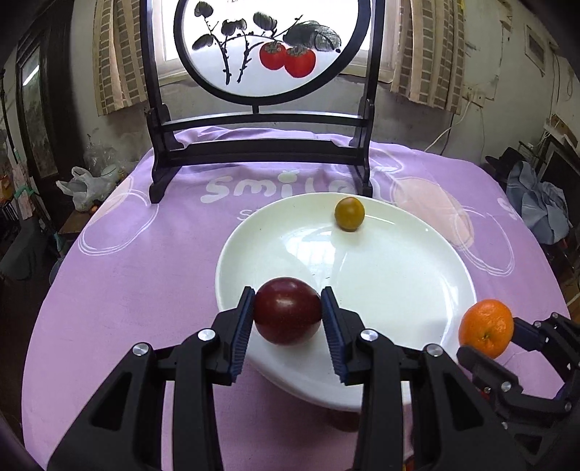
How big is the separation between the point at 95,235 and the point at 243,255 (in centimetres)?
25.0

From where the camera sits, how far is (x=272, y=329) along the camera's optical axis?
10.8 centimetres

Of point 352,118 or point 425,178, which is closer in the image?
point 352,118

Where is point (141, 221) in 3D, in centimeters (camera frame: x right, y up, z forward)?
(-21.8, 2.7, 28.3)

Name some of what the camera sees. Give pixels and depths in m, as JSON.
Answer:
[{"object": "black-framed painted screen", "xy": [261, 145], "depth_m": 0.338}, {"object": "dark red plum", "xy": [287, 311], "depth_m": 0.106}, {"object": "white oval plate", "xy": [417, 290], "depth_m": 0.210}]

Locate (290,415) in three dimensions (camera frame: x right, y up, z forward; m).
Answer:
(0.003, -0.140, 0.137)

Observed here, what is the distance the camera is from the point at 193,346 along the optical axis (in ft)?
0.23

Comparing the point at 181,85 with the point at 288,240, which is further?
the point at 181,85

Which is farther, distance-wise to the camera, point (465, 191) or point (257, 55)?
point (465, 191)

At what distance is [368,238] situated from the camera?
0.26 meters

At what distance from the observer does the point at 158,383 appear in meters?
0.06

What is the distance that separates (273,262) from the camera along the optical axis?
23.4 centimetres

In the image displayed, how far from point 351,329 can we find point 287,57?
305mm

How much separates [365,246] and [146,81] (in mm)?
406

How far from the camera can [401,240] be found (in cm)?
25.2

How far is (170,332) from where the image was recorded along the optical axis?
179 millimetres

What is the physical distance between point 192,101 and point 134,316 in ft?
3.12

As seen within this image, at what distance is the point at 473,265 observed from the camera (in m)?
0.23
